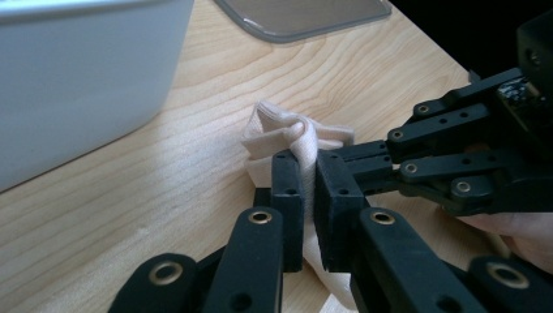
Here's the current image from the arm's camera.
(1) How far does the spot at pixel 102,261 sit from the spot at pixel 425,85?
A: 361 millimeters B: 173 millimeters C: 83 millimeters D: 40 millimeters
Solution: A
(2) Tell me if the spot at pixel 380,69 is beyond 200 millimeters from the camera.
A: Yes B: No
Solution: A
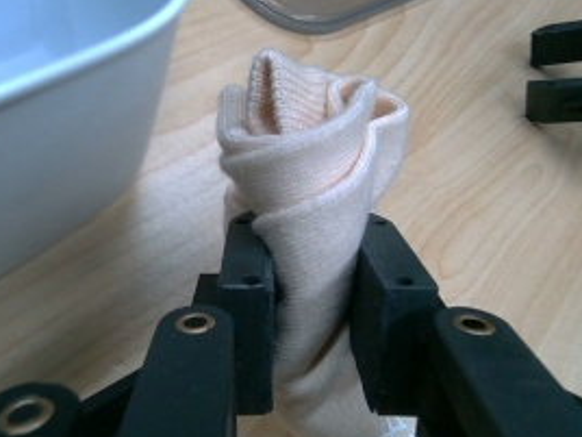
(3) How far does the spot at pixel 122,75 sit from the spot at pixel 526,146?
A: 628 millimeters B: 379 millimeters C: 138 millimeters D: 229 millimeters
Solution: D
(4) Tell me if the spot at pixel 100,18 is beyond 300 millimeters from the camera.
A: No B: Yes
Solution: A
